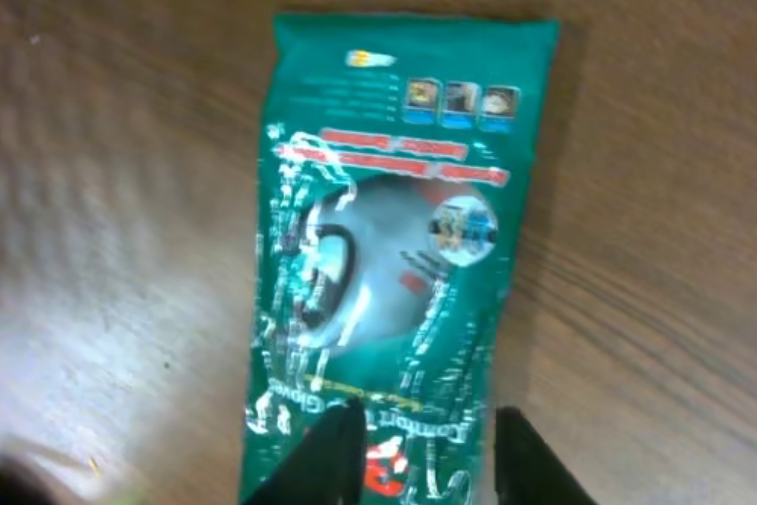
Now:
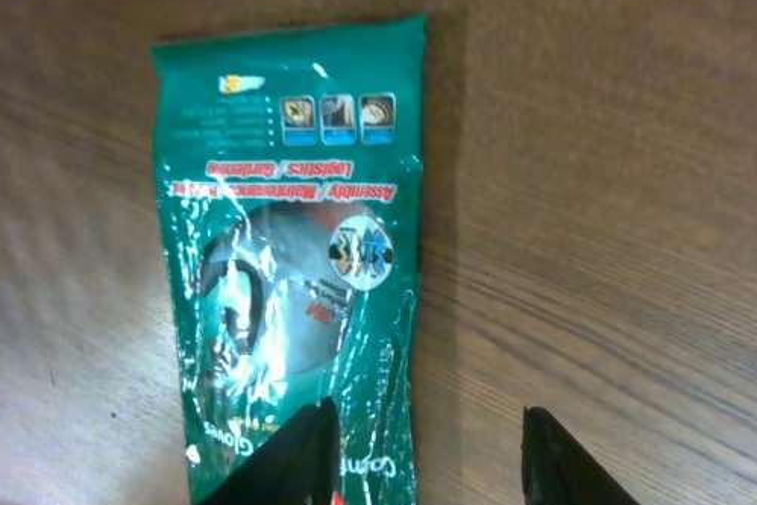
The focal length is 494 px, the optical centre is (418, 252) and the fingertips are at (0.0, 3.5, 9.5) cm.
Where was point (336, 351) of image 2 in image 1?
[423, 319]
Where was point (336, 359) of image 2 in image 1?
[421, 327]
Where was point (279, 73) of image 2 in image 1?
[410, 55]
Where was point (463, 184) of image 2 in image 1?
[563, 179]
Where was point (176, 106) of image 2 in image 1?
[297, 73]
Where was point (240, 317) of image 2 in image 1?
[327, 279]
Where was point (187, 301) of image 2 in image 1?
[272, 258]
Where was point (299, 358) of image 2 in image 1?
[384, 323]
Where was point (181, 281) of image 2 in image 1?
[270, 238]
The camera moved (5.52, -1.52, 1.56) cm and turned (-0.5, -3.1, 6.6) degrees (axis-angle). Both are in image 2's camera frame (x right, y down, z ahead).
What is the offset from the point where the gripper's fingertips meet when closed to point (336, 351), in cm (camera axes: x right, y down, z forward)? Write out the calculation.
Same point in image 1: (423, 319)
Lens distortion: small
Corrected for the turn = (423, 319) rotated by (0.5, 3.1, -6.6) degrees = (457, 312)
Shift in x = 457 − 336 = 121 px
Pixels from centre = 457 − 418 = 39 px
Depth = (focal length × move right − pixels from centre × move ahead) ÷ shift = (494 × 5.52 − 39 × 1.56) ÷ 121 = (2726.88 − 60.84) ÷ 121 = 2666.04 ÷ 121 = 22.0 cm
Right of the camera = (x − centre x) × depth ÷ focal length = (336 − 418) × 22.0 ÷ 494 = -3.7 cm
Down from the camera = (y − centre y) × depth ÷ focal length = (351 − 252) × 22.0 ÷ 494 = 4.4 cm
Offset = (right, down, depth) − fingertips = (-3.7, 4.4, 22.0) − (0.0, 3.5, 9.5) = (-3.7, 0.9, 12.5) cm
Is that point where the fingertips would close? no
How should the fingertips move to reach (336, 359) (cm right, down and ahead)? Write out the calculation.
Same point in image 1: (421, 327)
Lens distortion: small
Corrected for the turn = (421, 327) rotated by (0.5, 3.1, -6.6) degrees = (456, 320)
Shift in x = 456 − 336 = 120 px
Pixels from centre = 456 − 418 = 38 px
Depth = (focal length × move right − pixels from centre × move ahead) ÷ shift = (494 × 5.52 − 38 × 1.56) ÷ 120 = (2726.88 − 59.28) ÷ 120 = 2667.6 ÷ 120 = 22.2 cm
Right of the camera = (x − centre x) × depth ÷ focal length = (336 − 418) × 22.2 ÷ 494 = -3.7 cm
Down from the camera = (y − centre y) × depth ÷ focal length = (359 − 252) × 22.2 ÷ 494 = 4.8 cm
Offset = (right, down, depth) − fingertips = (-3.7, 4.8, 22.2) − (0.0, 3.5, 9.5) = (-3.7, 1.3, 12.7) cm
Is that point where the fingertips would close? no
